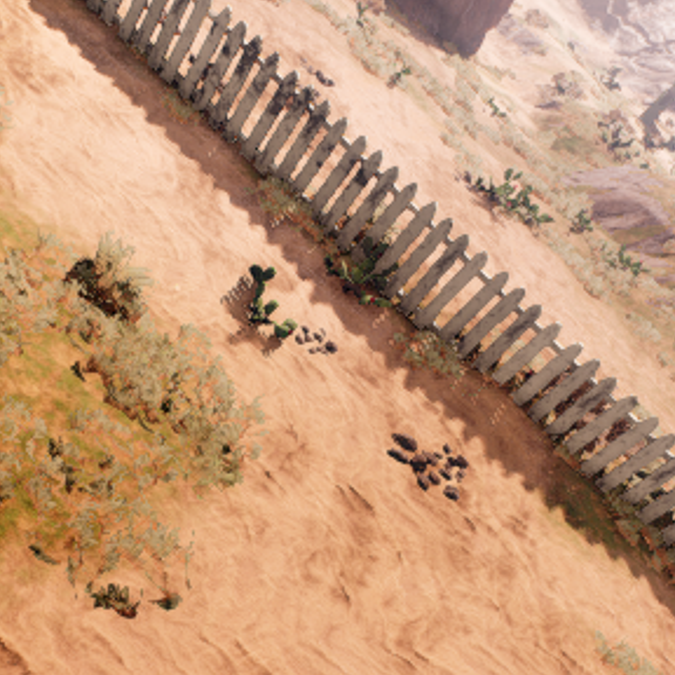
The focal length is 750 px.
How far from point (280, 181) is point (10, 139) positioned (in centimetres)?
319

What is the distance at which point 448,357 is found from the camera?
820 cm

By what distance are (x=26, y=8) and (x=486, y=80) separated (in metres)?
18.9

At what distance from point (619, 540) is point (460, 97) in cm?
1443

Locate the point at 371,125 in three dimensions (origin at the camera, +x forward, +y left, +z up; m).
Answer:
(12.16, -0.41, 3.00)

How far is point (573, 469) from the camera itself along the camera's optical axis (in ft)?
26.1

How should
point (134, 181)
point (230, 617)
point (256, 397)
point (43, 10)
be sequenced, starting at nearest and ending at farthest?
point (230, 617), point (256, 397), point (134, 181), point (43, 10)

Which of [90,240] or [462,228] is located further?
[462,228]

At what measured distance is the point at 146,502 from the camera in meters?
4.19

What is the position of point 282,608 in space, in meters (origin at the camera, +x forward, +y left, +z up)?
(4.34, 0.32, -1.64)

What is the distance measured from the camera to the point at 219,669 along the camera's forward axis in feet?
12.2

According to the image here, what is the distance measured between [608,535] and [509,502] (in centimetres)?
115

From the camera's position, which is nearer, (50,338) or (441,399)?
(50,338)

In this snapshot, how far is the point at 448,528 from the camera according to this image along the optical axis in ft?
19.9

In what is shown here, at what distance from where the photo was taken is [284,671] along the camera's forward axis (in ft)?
13.0

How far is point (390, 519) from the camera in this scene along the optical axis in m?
5.74

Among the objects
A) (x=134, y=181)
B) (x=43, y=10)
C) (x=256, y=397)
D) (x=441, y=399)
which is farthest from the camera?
(x=43, y=10)

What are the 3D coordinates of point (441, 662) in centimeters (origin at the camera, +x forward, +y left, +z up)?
(473, -69, -212)

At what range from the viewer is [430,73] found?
19.6 meters

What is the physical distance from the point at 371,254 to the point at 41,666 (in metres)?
5.92

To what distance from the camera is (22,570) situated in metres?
3.36

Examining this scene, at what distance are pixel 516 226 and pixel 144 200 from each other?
26.8 ft

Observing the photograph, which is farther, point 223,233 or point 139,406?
point 223,233
